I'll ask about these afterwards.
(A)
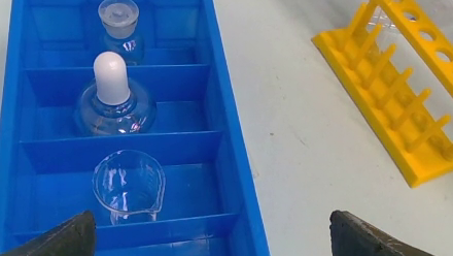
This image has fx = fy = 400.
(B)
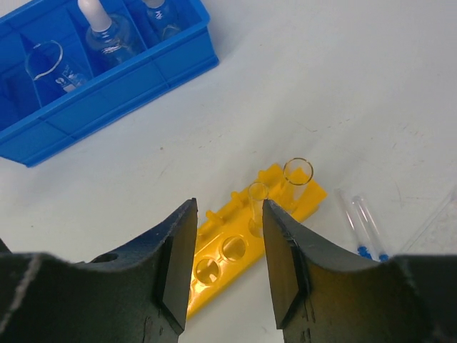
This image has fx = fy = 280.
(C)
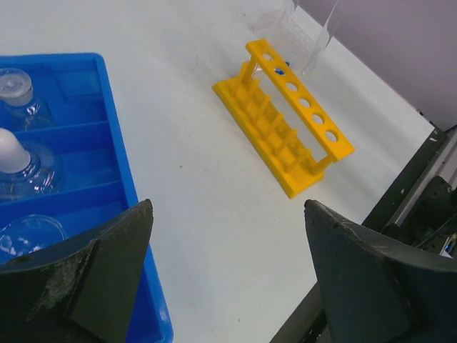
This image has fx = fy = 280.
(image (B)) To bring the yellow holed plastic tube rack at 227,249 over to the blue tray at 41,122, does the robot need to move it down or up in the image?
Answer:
Up
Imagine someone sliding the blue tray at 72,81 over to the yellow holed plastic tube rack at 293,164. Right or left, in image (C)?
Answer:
Right
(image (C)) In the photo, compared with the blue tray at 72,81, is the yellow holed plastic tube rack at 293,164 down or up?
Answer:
Down
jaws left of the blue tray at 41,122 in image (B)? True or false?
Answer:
False
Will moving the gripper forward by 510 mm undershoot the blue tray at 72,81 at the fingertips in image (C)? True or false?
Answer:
False
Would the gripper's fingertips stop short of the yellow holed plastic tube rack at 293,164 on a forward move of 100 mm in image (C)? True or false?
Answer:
True
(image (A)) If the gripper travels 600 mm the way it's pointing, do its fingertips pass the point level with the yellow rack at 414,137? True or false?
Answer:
True
